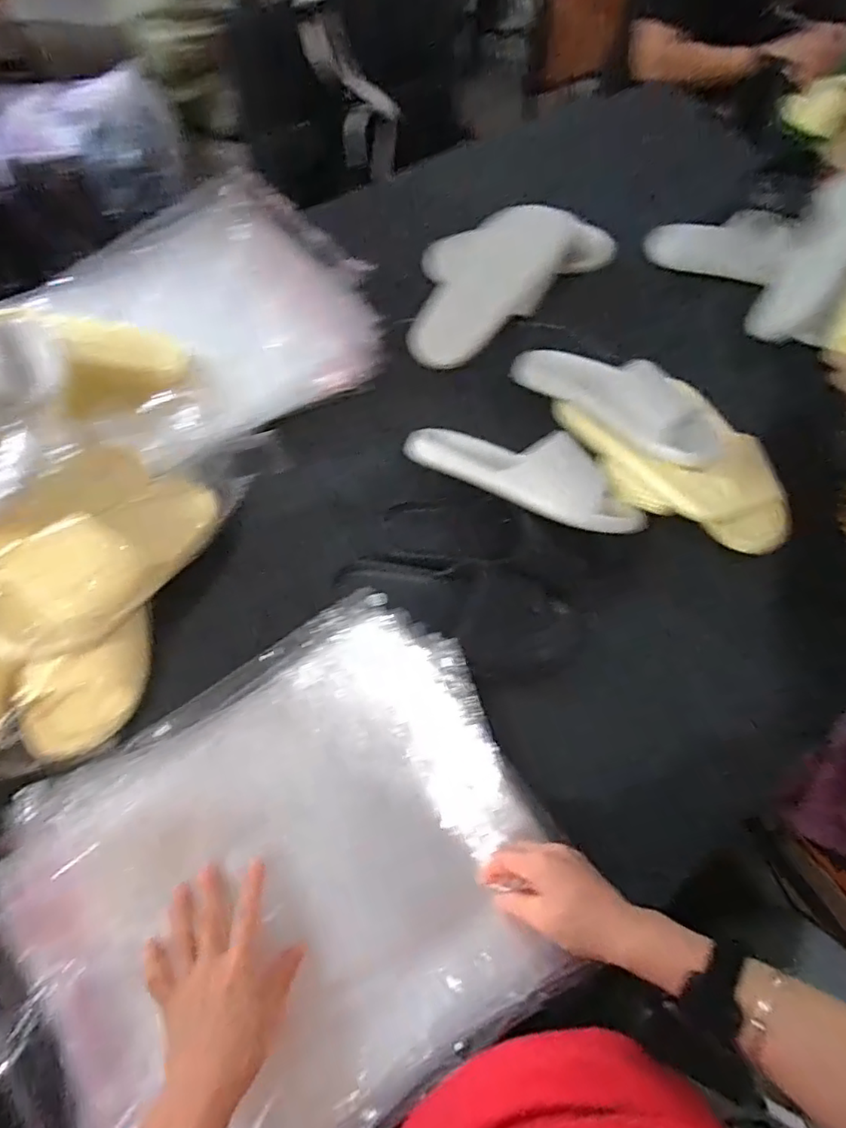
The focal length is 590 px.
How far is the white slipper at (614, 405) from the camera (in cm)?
70.1
